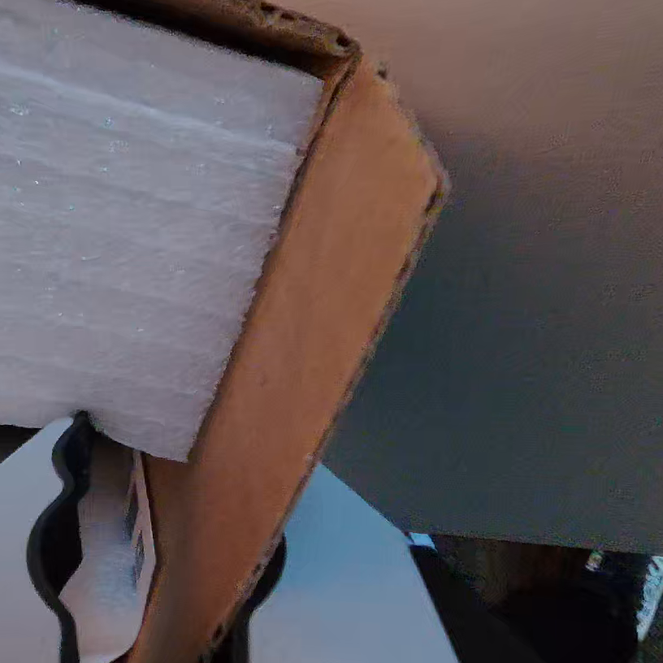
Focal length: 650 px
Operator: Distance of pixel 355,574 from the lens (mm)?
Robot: Around 87 mm.
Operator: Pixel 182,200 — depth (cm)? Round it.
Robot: That's 12 cm.
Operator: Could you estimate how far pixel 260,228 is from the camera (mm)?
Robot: It's roughly 126 mm from the lens.
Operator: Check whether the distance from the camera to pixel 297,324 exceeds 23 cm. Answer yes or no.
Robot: no
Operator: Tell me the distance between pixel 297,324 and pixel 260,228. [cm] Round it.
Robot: 3 cm or so.
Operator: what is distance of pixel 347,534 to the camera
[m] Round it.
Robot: Depth: 0.10 m.
